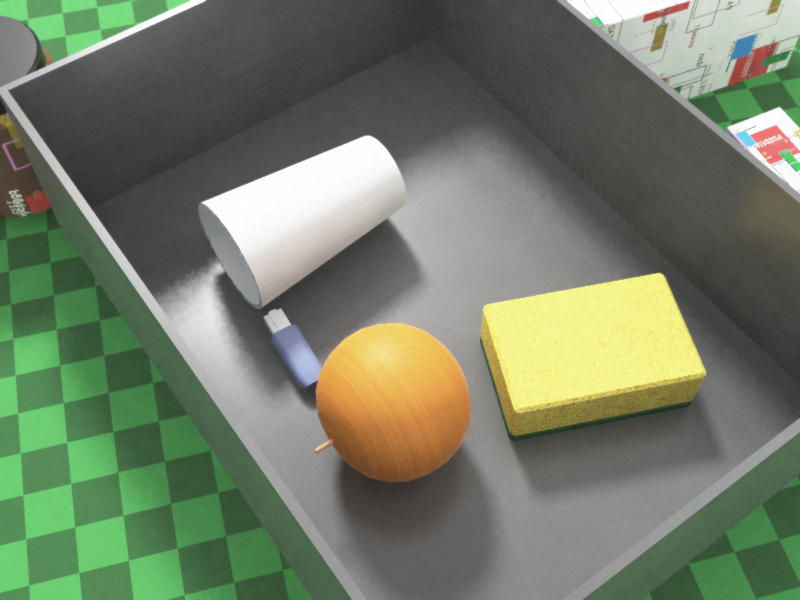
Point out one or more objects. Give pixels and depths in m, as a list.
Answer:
- sponge [589,356]: 0.558 m

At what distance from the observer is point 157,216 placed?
0.660 meters

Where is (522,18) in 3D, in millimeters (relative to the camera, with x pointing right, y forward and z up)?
(76, 637, 175)

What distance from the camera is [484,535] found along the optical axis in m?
0.541

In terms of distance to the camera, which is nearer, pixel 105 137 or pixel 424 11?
pixel 105 137

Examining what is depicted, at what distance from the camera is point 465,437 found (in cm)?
57.2

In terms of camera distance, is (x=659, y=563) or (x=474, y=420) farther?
(x=474, y=420)

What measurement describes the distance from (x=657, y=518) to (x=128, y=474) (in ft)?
0.947

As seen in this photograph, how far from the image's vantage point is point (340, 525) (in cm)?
54.4

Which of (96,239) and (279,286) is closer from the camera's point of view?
(96,239)

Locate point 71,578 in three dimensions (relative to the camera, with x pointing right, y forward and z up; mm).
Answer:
(-171, 532, -145)

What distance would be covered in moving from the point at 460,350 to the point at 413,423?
0.113 metres

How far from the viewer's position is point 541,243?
646 mm

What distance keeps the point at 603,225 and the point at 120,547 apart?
0.349 metres

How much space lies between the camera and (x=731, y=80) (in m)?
0.721

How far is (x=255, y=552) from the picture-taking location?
0.539 meters

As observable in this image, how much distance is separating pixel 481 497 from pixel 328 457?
0.087m

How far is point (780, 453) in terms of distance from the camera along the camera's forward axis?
0.455 m
